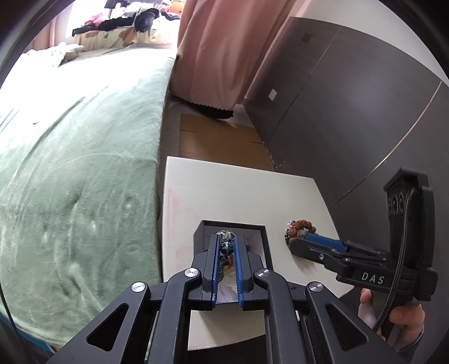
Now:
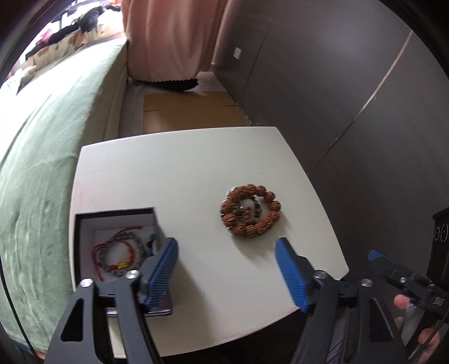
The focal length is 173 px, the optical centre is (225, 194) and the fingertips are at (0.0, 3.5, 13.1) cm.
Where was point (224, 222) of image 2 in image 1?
[287, 243]
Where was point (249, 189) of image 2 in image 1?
[304, 223]
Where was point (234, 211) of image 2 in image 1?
[296, 236]
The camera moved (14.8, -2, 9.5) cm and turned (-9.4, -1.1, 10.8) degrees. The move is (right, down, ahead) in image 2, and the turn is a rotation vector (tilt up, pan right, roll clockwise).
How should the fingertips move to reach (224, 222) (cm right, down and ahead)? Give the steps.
In image 1: (287, 243)
Lens distortion: too large to triangulate
Estimated depth ≈ 23.0 cm
Right of the camera = (x - centre x) × depth / focal length = (224 - 225) × 23.0 / 173 = -0.1 cm
Down from the camera = (y - centre y) × depth / focal length = (222 - 194) × 23.0 / 173 = 3.7 cm
From the fingertips = (right, down, depth) - fingertips = (-0.1, 3.7, 23.0) - (0.0, 3.5, 13.1) = (-0.1, 0.2, 9.9) cm
Would the fingertips close on that exact spot? no
